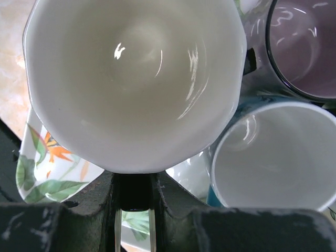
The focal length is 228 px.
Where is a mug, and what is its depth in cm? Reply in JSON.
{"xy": [133, 78], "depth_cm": 10.8}
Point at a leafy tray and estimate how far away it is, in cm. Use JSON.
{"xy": [45, 173], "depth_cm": 27.3}
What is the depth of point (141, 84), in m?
0.108
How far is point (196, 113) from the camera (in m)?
0.092
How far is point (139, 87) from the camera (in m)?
0.107
